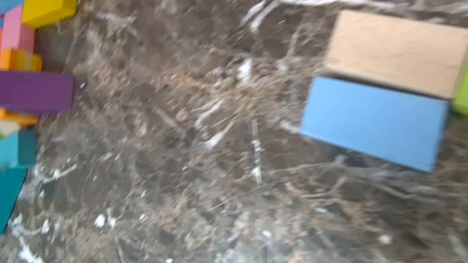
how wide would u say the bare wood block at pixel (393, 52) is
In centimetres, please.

about 3.0 cm

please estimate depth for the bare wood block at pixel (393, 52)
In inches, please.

about 5.9 in

